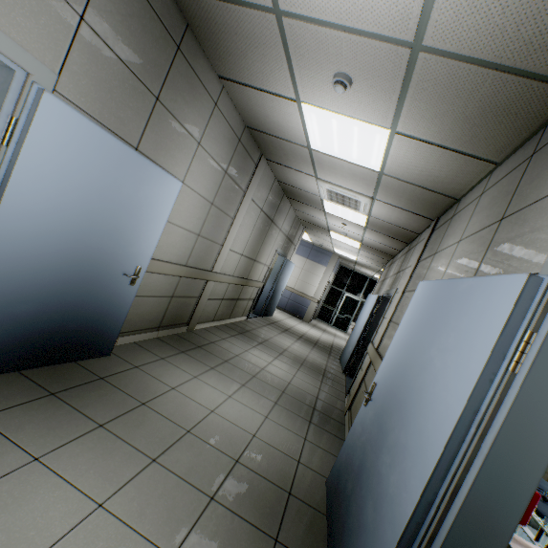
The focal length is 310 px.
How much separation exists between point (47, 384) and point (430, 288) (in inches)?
125

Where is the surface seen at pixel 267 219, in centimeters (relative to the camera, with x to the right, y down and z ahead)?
(-14, -119, 684)

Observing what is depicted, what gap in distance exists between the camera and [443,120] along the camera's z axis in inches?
99.9

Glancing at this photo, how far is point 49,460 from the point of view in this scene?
184 centimetres

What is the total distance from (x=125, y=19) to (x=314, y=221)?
675cm

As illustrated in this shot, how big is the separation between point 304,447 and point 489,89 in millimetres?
3482

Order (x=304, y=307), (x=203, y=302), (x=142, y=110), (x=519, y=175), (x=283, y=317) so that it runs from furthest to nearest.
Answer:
1. (x=304, y=307)
2. (x=283, y=317)
3. (x=203, y=302)
4. (x=142, y=110)
5. (x=519, y=175)

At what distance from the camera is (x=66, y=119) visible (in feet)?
6.91

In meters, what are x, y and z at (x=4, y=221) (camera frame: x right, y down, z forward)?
(-1.73, -0.33, 2.01)

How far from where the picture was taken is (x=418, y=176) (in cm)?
360

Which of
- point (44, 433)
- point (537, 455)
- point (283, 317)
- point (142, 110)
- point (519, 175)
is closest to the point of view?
point (537, 455)

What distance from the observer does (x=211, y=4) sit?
247 centimetres

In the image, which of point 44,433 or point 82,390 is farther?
point 82,390

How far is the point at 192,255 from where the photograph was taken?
178 inches

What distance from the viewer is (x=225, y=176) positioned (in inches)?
176

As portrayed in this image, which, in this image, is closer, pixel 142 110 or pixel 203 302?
pixel 142 110

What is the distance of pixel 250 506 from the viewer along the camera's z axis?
6.98 feet

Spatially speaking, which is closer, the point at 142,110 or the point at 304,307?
the point at 142,110

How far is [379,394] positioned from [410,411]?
2.19ft

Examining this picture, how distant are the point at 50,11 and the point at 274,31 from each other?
4.80 ft

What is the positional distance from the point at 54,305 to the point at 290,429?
2.68m

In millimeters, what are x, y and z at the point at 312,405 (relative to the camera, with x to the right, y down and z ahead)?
(574, 1964, 4469)

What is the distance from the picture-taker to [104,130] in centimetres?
236
